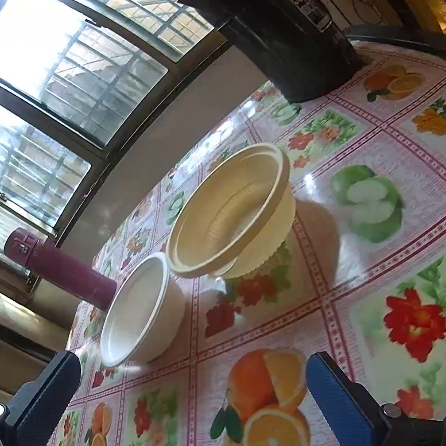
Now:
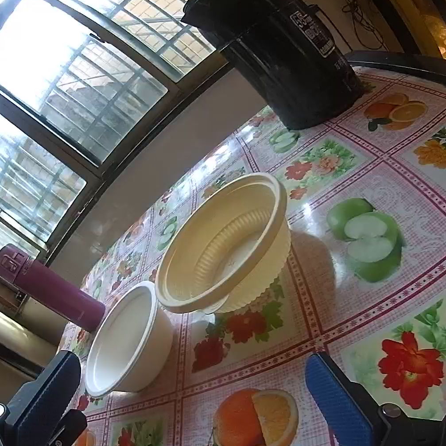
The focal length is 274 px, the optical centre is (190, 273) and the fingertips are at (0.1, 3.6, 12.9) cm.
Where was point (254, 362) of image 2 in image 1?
[264, 323]
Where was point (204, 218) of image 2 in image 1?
[210, 190]
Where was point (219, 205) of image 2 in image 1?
[224, 176]
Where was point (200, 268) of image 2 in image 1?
[209, 236]
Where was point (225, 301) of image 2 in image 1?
[234, 265]
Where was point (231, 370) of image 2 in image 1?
[243, 332]
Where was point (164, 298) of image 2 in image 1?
[176, 265]
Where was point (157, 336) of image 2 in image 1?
[169, 305]
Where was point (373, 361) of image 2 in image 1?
[379, 316]
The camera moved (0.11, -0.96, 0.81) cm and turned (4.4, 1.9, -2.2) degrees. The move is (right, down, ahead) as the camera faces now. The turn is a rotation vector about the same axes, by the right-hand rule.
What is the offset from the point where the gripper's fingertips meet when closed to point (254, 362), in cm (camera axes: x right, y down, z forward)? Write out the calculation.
In image 1: (264, 323)
Lens distortion: too large to triangulate
Estimated depth ≈ 18.3 cm
Right of the camera ≈ 4.5 cm
Down from the camera ≈ 6.3 cm
Offset = (right, down, depth) − fingertips = (4.5, 6.3, 18.3) − (0.1, 3.6, 12.9) = (4.4, 2.7, 5.4) cm
Would the fingertips close on that exact spot? no
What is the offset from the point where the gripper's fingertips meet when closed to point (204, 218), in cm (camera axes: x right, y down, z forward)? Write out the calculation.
In image 1: (210, 190)
Lens distortion: small
Corrected for the turn = (210, 190) rotated by (-4.4, -1.9, 2.2) degrees = (203, 213)
Shift in y = 213 − 218 = -5 px, too small to triangulate
Estimated depth ≈ 28.9 cm
Right of the camera = (x − centre x) × depth ÷ focal length = (204 − 190) × 28.9 ÷ 274 = 1.5 cm
Down from the camera = (y − centre y) × depth ÷ focal length = (218 − 273) × 28.9 ÷ 274 = -5.8 cm
Offset = (right, down, depth) − fingertips = (1.5, -5.8, 28.9) − (0.1, 3.6, 12.9) = (1.4, -9.4, 16.0) cm
Would the fingertips close on that exact spot? no
